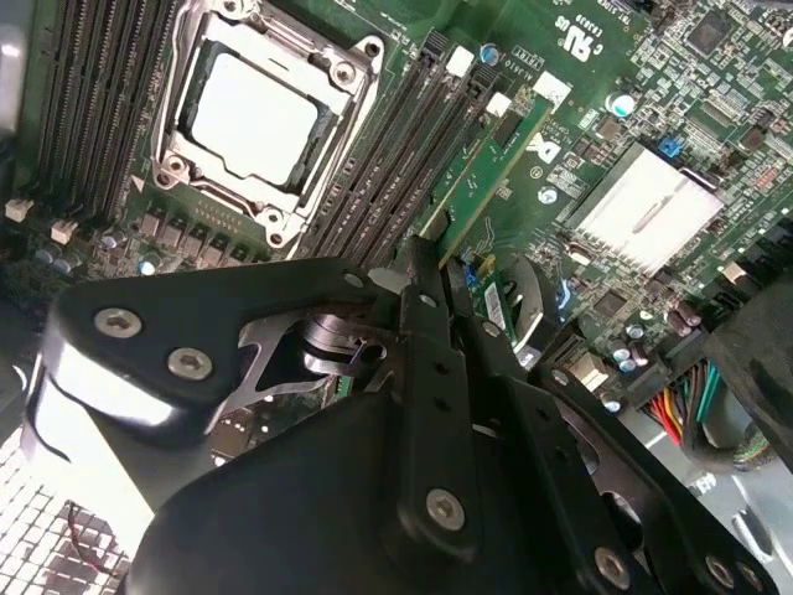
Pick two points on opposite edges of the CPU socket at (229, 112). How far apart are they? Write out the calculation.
Physical size: about 7.7 cm
Edges: (164, 93), (348, 149)
Size in pixels = sqrt((348 - 164)^2 + (149 - 93)^2) = 192 px
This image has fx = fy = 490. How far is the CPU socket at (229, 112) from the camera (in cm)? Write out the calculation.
Depth = focal length * physical size / size in pixels = 490 * 7.7 / 192 = 19.7 cm
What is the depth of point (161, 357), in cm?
7.3
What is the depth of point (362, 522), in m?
0.066
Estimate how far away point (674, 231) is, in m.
0.203
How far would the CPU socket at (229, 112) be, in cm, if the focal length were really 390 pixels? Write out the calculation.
Depth = focal length * physical size / size in pixels = 390 * 7.7 / 192 = 15.6 cm
